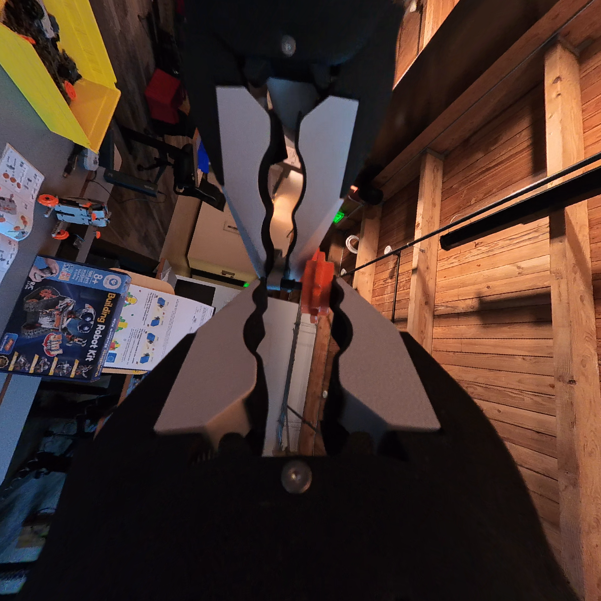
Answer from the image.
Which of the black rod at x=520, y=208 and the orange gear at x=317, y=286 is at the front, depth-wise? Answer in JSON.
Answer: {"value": "orange gear"}
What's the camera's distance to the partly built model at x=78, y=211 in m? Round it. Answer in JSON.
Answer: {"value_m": 0.7}
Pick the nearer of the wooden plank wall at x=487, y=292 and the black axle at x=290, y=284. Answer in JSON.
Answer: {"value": "black axle"}
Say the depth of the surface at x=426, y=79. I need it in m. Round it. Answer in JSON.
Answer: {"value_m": 2.4}
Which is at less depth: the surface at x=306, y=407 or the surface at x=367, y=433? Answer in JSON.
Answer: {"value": "surface at x=367, y=433"}
